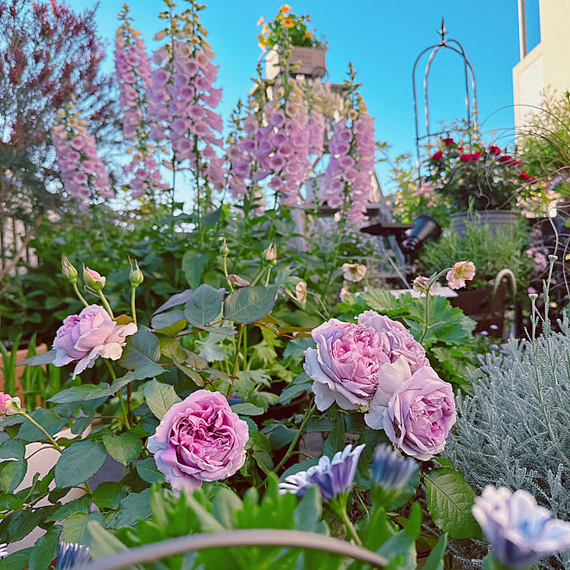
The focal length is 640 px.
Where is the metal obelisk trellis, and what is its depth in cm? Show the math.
Position in the image: (469, 89)
Endpoints: (419, 175), (443, 18)
Size in pixels = √((443 - 419)² + (175 - 18)²) = 159 px
True size ≈ 87.4 cm
Distance = focal length × true size / size in pixels = 640 × 87.4 / 159 = 351.8 cm
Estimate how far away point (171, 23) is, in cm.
193.1
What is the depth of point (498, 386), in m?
1.250
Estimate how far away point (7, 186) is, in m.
2.388
